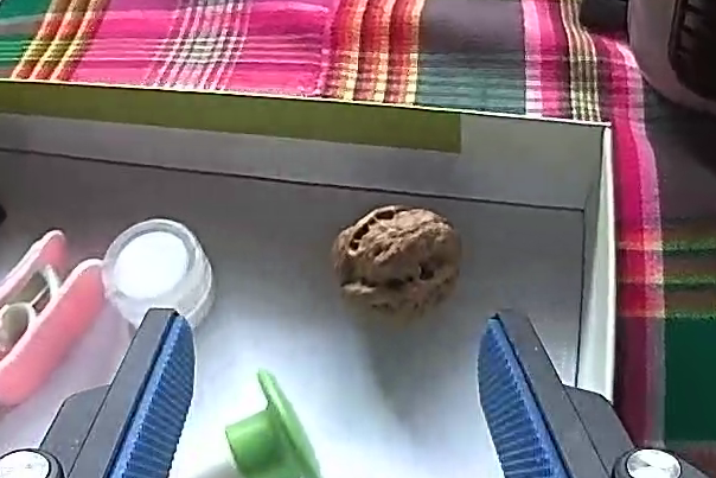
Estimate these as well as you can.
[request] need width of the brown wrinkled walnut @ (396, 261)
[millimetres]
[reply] ~30 mm
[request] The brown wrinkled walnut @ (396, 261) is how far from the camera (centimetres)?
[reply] ~16 cm
